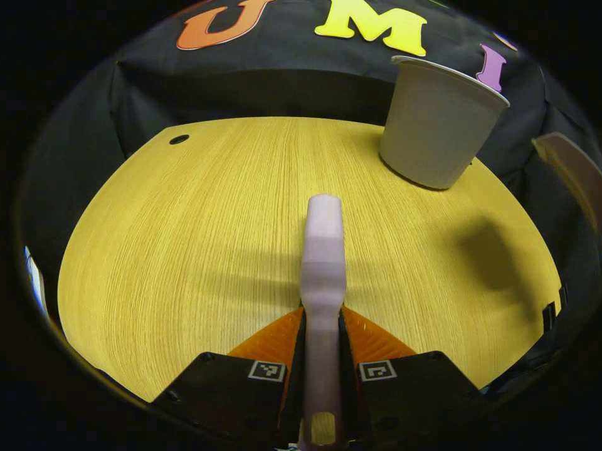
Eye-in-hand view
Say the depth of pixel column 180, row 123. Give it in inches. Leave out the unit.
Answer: 18.2
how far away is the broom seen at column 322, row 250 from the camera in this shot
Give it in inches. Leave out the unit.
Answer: 5.5
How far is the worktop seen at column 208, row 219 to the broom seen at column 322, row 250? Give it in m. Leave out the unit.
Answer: 0.155
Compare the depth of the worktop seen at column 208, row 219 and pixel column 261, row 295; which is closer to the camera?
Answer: pixel column 261, row 295
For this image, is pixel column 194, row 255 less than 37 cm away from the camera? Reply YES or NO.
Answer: YES
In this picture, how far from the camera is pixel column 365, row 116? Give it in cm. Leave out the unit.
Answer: 47.4
